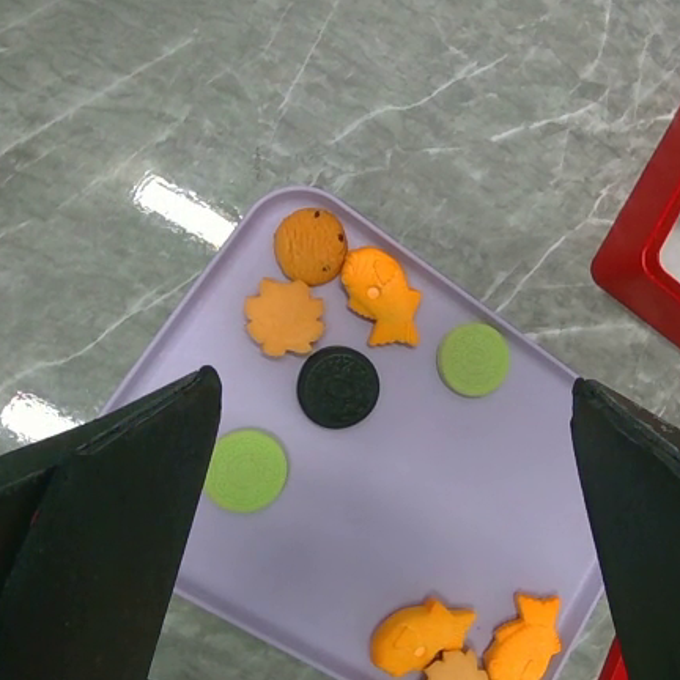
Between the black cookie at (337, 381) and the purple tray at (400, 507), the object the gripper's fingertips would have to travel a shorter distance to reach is the black cookie.
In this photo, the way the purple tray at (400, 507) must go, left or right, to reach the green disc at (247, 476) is left.
